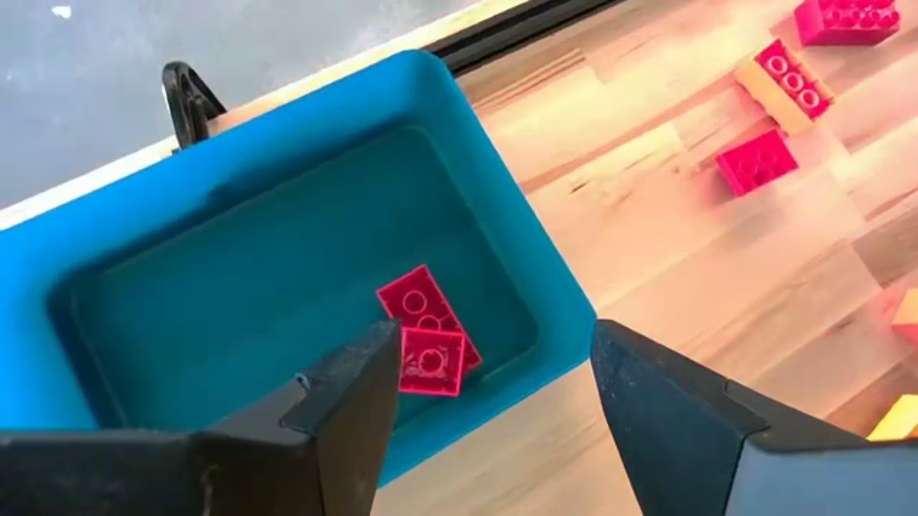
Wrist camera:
In this photo, the way the blue tray at <190, 281> must go, left or right, to reach the small red block at <756, 162> is right.
For horizontal centring in the image, the yellow block at <750, 73> has to move to the left.
The vertical direction in the picture that takes the yellow block at <750, 73> to the blue tray at <190, 281> is down.
best vertical move in the frame to get closer to the small red block at <756, 162>: up
